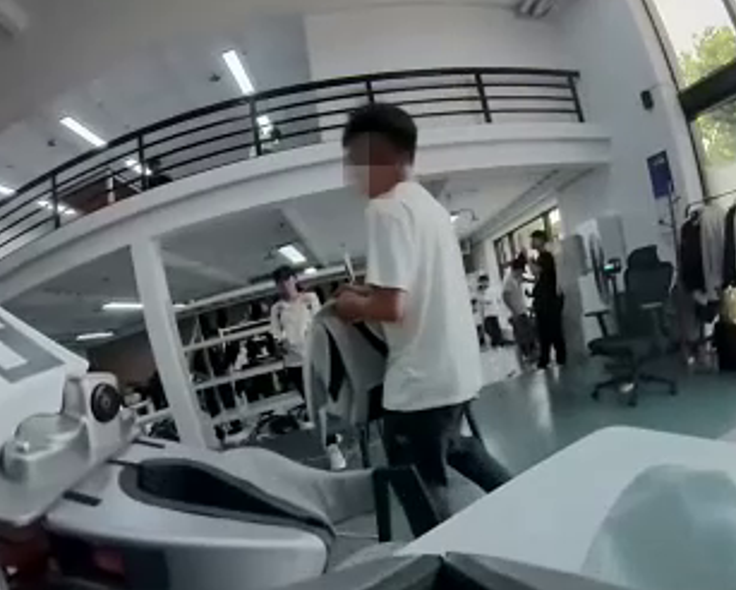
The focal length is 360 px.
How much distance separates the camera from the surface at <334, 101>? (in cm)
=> 397.3
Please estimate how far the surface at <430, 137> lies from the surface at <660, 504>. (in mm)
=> 3949
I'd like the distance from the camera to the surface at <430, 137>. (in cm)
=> 367.6
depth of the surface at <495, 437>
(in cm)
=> 229.6
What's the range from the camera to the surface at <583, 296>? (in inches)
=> 147.5
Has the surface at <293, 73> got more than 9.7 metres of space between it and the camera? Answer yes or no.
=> no
